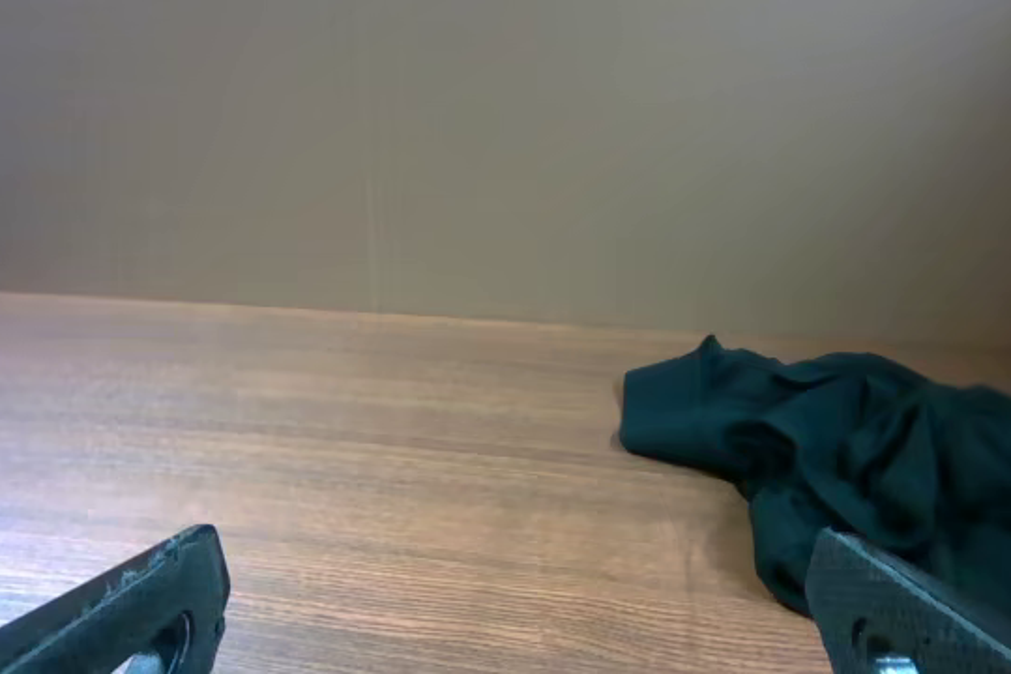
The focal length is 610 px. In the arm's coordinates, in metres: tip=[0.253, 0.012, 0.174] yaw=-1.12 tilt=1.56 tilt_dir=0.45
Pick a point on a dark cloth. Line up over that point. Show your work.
Dark cloth: pixel (884, 455)
Going straight down, the gripper lands: below the image
Error right in the image ≈ 0.206 m
Error up in the image ≈ 0.215 m
Image right, in the arm's axes = (cos(yaw), sin(yaw)) = (cos(-1.12), sin(-1.12)) = (0.436, -0.900)
Image up, in the arm's axes = (-sin(yaw), cos(yaw)) = (0.900, 0.436)
Move = error right · image right + error up · image up = 0.206 · (0.436, -0.900) + 0.215 · (0.900, 0.436) = (0.283, -0.092) m
Target = tip + move = (0.253, 0.012) + (0.283, -0.092) = (0.536, -0.080) m
Distance to move = √(0.283² + (-0.092)²) = 0.298 m
Lined up to begin with (within 0.02 m)? 0.298 ≥ 0.02, so no
